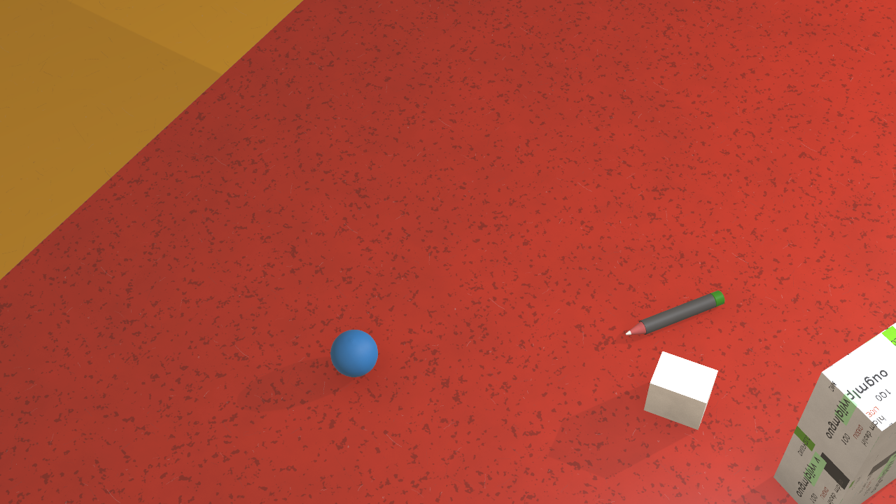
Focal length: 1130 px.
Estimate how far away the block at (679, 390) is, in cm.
102.1
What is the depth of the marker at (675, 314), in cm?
108.7
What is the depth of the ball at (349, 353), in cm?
101.0
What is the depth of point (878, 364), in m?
0.822
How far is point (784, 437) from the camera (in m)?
0.979
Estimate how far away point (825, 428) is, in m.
0.850
